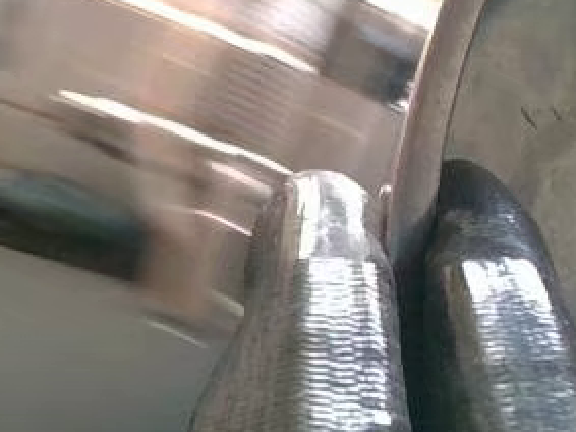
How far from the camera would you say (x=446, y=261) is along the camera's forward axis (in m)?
0.077

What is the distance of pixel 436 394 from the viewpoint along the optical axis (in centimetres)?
6.7

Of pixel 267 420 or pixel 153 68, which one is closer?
pixel 267 420

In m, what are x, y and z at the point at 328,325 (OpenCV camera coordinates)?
(0.003, 0.009, 0.066)

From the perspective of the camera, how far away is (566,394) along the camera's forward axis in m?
0.061

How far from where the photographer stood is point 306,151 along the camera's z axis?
46.7cm

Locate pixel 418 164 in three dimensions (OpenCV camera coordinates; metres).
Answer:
(0.014, -0.006, 0.087)

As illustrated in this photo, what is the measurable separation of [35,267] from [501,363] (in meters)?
0.397

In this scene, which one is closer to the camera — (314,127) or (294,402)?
(294,402)

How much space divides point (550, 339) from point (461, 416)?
0.010m

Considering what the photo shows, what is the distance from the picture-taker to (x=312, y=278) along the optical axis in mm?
70

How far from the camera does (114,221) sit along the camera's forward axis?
441 millimetres

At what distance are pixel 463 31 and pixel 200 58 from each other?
0.394 m

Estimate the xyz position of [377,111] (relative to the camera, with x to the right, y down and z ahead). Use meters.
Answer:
(0.053, -0.062, 0.477)

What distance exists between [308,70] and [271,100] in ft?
0.089

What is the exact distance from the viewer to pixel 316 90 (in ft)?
1.498

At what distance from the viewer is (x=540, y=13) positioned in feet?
0.457

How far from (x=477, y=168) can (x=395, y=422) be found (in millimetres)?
45

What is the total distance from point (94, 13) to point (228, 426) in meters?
0.409

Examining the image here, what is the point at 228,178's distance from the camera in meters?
0.442
